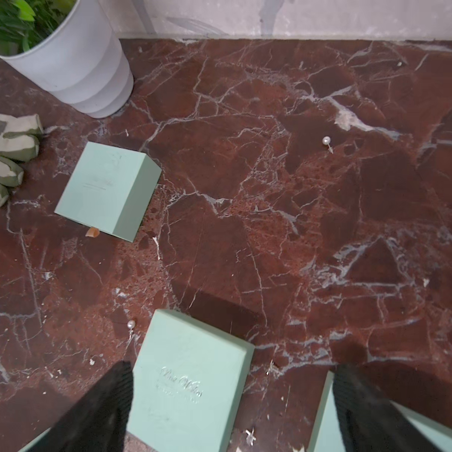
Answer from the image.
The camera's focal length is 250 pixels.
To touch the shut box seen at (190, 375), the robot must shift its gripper 34 mm left, 107 mm down and 73 mm forward.
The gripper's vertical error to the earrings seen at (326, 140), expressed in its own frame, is 45 mm up.
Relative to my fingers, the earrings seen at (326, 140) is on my right.
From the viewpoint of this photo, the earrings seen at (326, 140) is 266 mm away.
